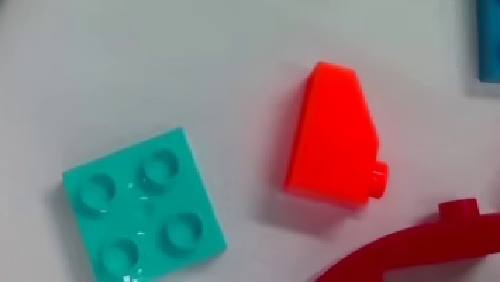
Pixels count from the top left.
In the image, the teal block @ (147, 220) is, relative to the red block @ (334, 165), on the left.
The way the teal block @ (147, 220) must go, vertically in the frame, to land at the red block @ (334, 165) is up.
